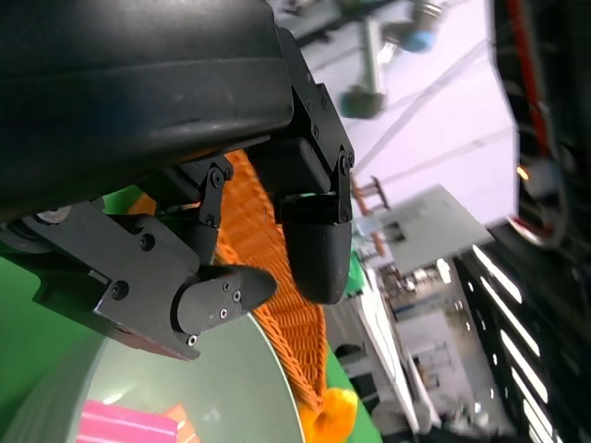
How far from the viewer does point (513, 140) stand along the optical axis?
1836mm

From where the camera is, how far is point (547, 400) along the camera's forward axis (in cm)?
504.3

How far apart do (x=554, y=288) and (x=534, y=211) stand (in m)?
1.03

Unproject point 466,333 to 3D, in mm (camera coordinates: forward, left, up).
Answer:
(5086, -2342, -1577)

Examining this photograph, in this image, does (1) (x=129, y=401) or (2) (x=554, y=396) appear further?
(2) (x=554, y=396)

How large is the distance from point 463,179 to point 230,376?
194.8 cm

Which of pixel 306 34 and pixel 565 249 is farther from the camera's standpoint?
pixel 565 249

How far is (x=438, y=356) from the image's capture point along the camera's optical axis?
5.17 meters

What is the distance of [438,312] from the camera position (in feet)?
16.58

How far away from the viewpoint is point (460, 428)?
200.6cm

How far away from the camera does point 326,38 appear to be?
2.556 feet

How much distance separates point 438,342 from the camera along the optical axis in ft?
16.83

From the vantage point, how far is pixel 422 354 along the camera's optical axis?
5.18 metres

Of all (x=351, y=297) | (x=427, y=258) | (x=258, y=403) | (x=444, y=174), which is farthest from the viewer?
(x=444, y=174)

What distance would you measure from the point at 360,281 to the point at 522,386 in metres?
5.54

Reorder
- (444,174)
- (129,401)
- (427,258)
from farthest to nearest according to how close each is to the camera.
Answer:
(444,174) > (427,258) > (129,401)

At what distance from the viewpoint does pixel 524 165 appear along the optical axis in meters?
3.69

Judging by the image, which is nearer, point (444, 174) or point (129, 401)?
point (129, 401)

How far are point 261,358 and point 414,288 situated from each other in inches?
196.59

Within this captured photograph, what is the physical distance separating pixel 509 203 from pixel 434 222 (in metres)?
0.98

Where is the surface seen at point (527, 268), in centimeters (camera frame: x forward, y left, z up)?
(474.3, -299.9, -60.5)

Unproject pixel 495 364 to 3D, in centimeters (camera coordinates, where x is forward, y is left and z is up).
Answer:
(515.2, -279.4, -204.3)

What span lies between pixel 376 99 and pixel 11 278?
1.37 metres
